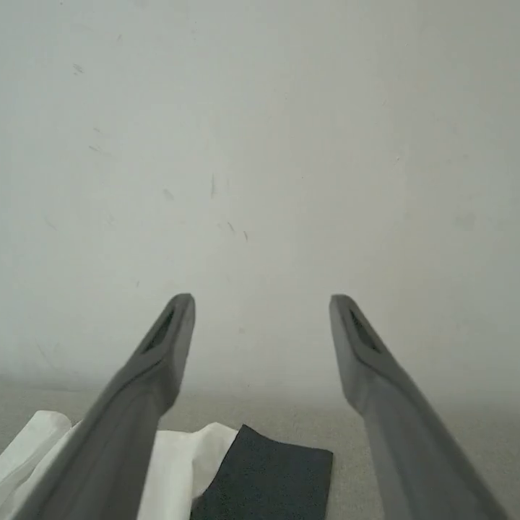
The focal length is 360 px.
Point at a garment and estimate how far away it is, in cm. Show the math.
Position in the image: (252, 469)
Edge pixels: (217, 472), (331, 472)
Size in the image = 331 - 217 = 114 px
Physical size ≈ 10.9 cm
Distance = focal length * physical size / size in the image = 360 * 10.9 / 114 = 34.4 cm
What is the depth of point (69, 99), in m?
0.424
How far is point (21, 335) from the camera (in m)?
0.632
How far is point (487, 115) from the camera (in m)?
0.351
